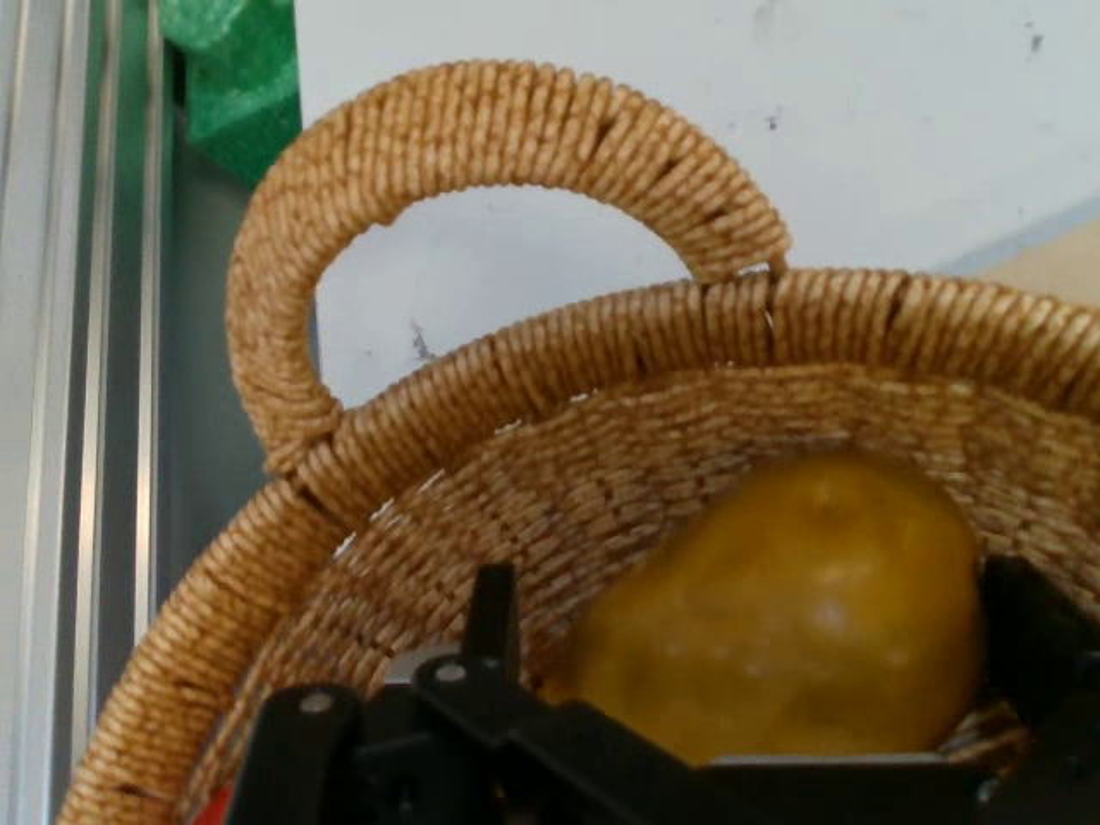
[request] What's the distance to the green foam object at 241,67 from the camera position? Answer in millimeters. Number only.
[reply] 530
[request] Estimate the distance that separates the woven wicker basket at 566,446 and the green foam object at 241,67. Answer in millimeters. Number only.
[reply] 395
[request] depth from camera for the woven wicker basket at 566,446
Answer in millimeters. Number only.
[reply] 218
